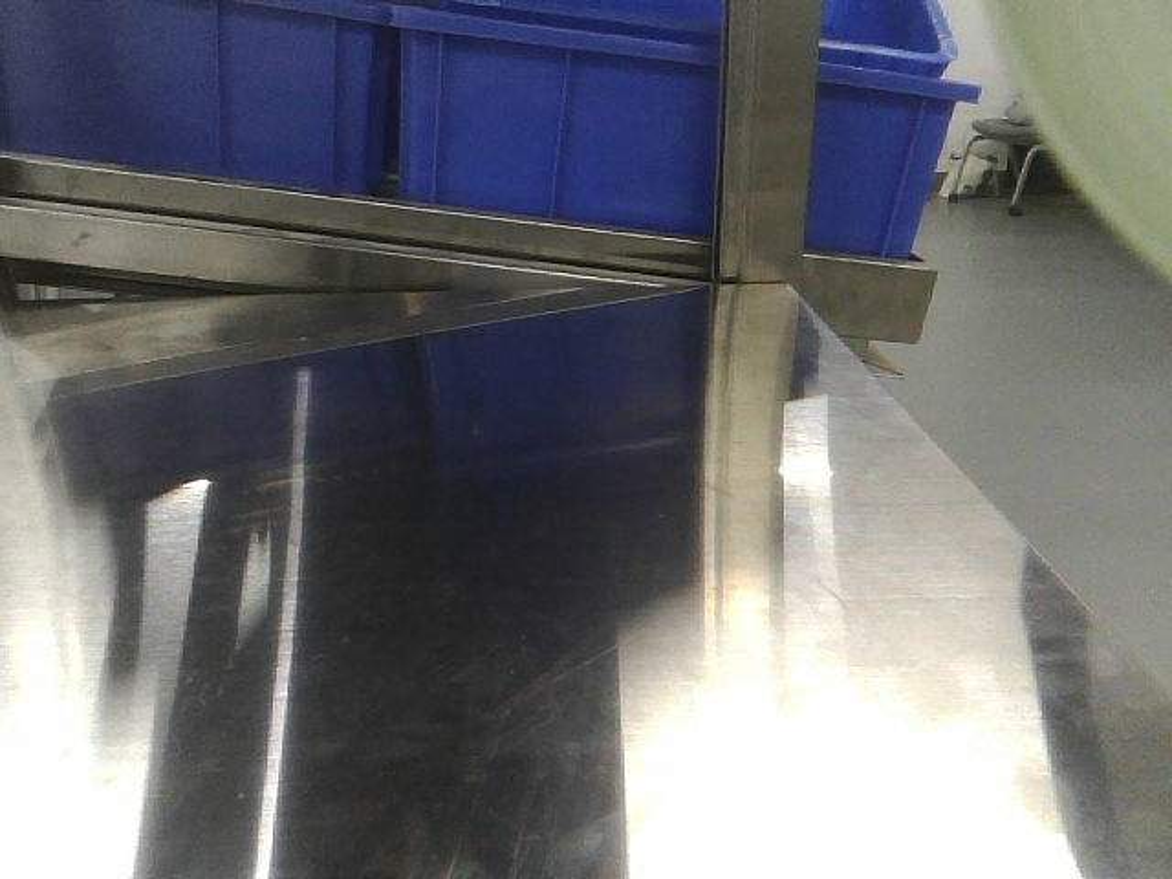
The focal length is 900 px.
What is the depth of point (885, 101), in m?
0.747
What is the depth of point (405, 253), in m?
0.739
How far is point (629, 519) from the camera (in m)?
0.379
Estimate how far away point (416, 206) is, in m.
0.744
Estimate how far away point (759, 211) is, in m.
0.690
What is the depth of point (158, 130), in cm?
81.4
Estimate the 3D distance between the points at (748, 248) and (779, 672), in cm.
47.3
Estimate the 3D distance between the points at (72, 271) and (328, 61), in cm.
28.6
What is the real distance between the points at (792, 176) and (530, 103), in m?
0.223
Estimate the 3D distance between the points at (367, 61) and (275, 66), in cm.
8.1
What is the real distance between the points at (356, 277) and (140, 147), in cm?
29.7
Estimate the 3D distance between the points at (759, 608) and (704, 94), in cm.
54.0
